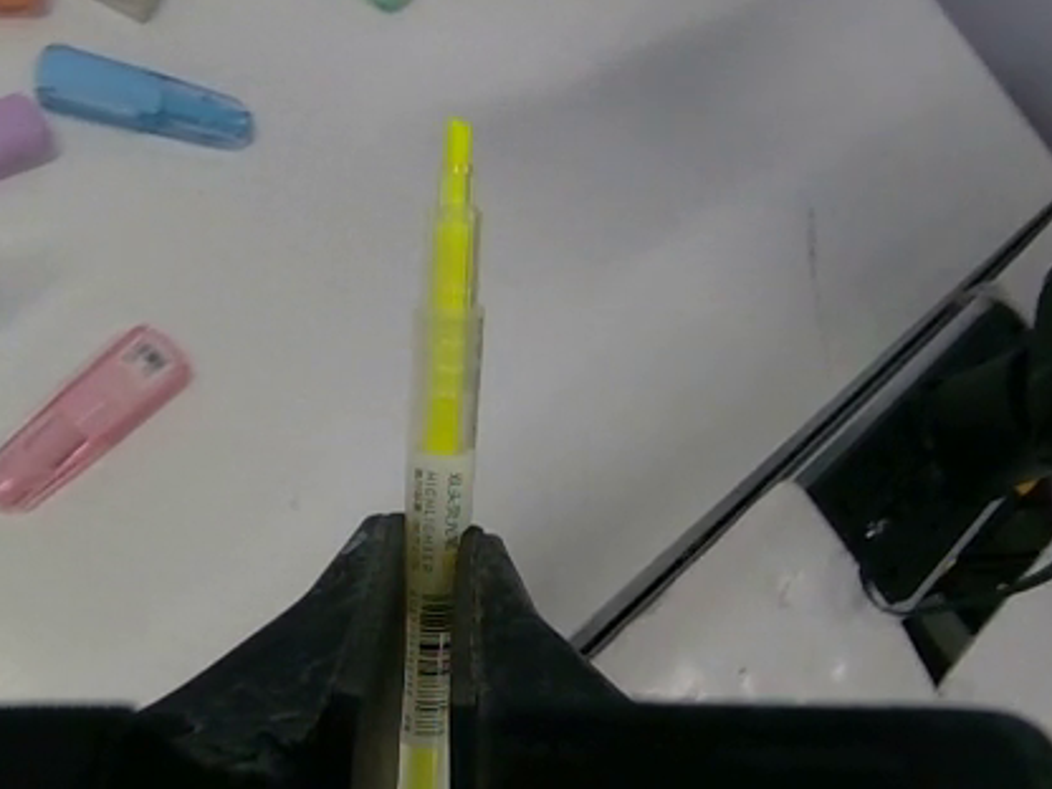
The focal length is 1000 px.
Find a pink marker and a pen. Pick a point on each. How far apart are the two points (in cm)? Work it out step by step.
Pink marker: at (145, 367), depth ≈ 37.2 cm
Pen: at (448, 317), depth ≈ 13.8 cm
Gap across the image ≈ 12.0 cm
Depth gap = 37.2 - 13.8 = 23.4 cm
Distance = √(gap across the image² + depth gap²) = √(12.0² + 23.4²) = 26.3 cm
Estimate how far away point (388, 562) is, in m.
0.12
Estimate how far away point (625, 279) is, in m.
0.48
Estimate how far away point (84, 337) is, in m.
0.37
